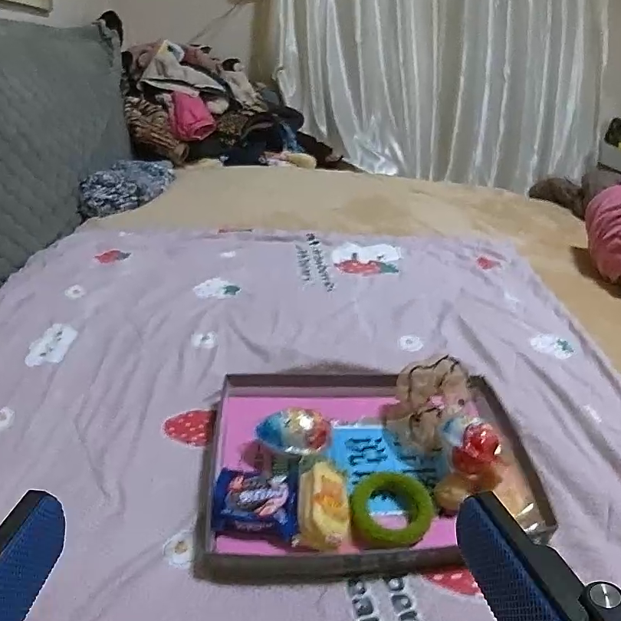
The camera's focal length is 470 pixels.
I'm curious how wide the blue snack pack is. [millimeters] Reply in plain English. Roughly 71 millimeters.
